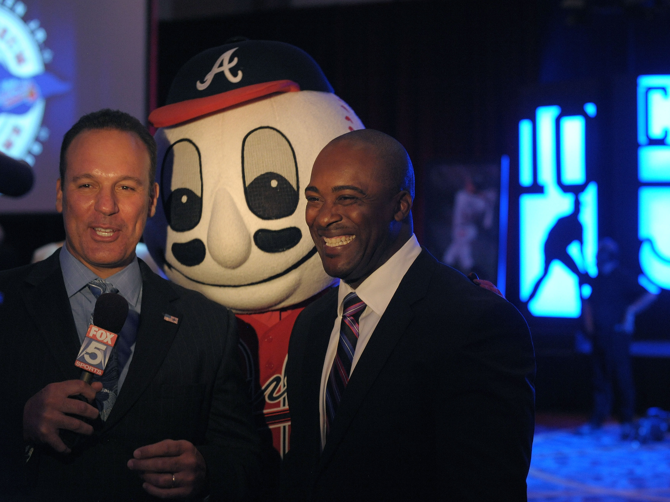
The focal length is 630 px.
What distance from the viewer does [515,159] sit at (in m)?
6.67

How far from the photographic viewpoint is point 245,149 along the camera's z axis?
219cm

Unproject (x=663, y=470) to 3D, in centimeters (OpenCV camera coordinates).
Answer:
(259, 174, 502)

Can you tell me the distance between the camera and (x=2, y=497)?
144 centimetres

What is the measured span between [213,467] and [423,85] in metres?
7.75

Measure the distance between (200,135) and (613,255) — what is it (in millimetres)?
4984

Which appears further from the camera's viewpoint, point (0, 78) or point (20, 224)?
point (20, 224)

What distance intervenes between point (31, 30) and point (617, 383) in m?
6.22

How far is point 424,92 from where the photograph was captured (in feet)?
28.5

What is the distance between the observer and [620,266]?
6.72 metres

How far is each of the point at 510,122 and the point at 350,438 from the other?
754 centimetres

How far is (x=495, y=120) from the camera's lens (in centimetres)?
848

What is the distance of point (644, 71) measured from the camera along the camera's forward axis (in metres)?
7.14

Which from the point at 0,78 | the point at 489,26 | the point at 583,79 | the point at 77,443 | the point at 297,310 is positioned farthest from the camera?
the point at 489,26

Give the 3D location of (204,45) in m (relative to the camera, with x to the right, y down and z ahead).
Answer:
(-1.91, -3.00, 9.26)

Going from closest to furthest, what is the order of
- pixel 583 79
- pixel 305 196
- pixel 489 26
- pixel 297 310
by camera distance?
pixel 305 196 < pixel 297 310 < pixel 583 79 < pixel 489 26

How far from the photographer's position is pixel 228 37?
351 inches

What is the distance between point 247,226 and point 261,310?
0.32m

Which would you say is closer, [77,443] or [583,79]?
[77,443]

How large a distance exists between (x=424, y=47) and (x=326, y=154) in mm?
7399

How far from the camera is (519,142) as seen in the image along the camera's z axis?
6.64 meters

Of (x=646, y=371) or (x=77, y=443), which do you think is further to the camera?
(x=646, y=371)

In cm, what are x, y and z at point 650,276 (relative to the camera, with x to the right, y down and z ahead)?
(323, 26, 653)
